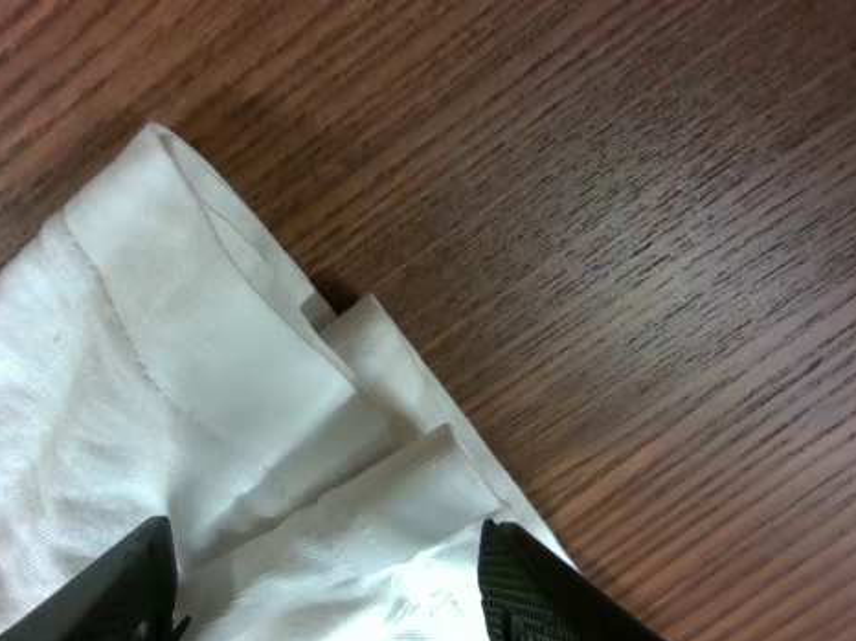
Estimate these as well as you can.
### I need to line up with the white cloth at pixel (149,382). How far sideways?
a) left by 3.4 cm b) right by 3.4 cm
a

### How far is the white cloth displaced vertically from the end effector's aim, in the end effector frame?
up by 1.8 cm

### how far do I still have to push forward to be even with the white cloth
2.0 cm

